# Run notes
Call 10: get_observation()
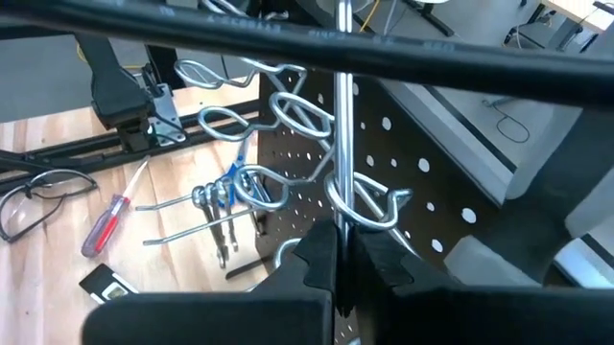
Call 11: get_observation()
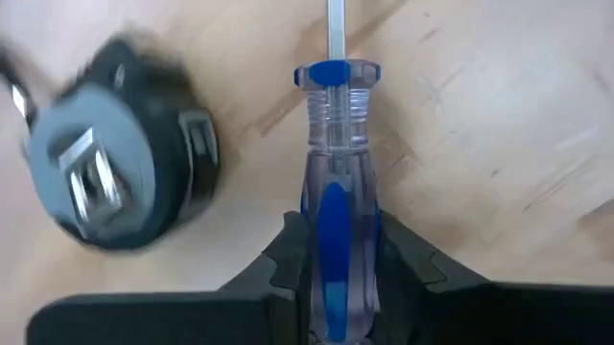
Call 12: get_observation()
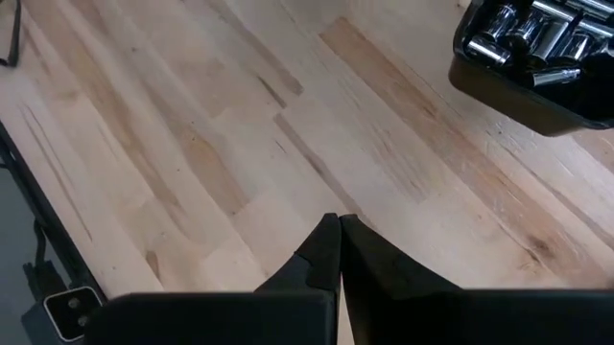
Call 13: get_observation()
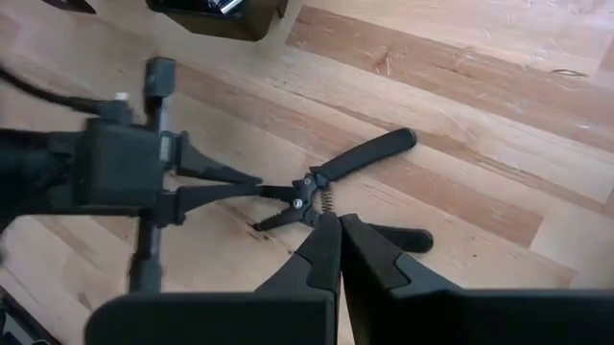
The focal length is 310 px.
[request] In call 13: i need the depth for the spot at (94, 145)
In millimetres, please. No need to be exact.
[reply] ~167 mm
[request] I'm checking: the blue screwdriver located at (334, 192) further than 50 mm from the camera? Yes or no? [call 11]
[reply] yes
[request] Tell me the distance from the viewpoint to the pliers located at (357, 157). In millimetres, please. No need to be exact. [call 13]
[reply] ~269 mm
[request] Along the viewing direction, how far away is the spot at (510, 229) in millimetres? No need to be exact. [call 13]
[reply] ~235 mm
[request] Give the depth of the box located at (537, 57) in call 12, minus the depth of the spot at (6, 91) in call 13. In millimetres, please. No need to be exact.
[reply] -234 mm
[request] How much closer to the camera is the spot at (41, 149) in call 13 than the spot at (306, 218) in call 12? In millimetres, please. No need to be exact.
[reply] 84 mm
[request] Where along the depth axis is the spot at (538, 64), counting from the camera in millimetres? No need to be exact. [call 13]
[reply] ~242 mm
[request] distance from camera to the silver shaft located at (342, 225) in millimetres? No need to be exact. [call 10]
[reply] ~94 mm
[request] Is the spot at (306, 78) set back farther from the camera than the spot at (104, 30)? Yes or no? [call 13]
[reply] no
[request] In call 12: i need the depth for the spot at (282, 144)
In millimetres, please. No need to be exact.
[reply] ~289 mm
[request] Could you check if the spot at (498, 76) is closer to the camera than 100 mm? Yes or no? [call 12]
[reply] no
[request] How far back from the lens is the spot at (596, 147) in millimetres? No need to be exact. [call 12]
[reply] ~247 mm
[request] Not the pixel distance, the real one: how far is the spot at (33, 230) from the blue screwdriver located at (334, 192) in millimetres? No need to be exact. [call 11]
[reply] ~144 mm
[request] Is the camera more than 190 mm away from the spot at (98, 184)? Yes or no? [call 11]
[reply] no
